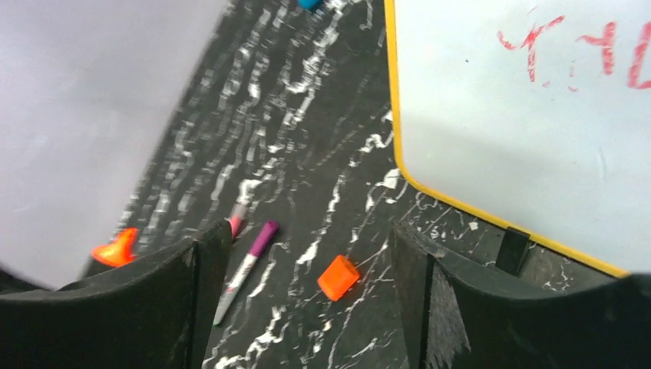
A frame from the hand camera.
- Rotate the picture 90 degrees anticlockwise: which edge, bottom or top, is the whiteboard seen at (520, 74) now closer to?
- Top
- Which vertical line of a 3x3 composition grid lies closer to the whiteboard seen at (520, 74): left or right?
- Right
